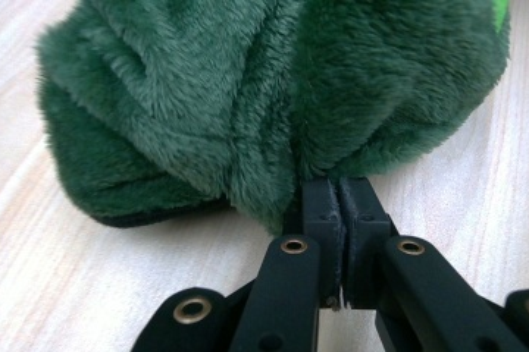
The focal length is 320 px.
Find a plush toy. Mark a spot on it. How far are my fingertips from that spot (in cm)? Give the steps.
Where the fingertips would meet: pixel (333, 194), depth ~ 11.2 cm
Plush toy: pixel (250, 94), depth ~ 8.0 cm
Forward = object depth - fingertip depth = 8.0 - 11.2 = -3.2 cm
Right of the fingertips ~ -2.4 cm
Down from the fingertips ~ -2.7 cm
Distance = sqrt(forward**2 + right**2 + down**2) = sqrt((-3.2)**2 + (-2.4)**2 + (-2.7)**2) = 4.8 cm
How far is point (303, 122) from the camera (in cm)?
8.5
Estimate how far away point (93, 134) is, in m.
0.085
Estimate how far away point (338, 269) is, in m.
0.080
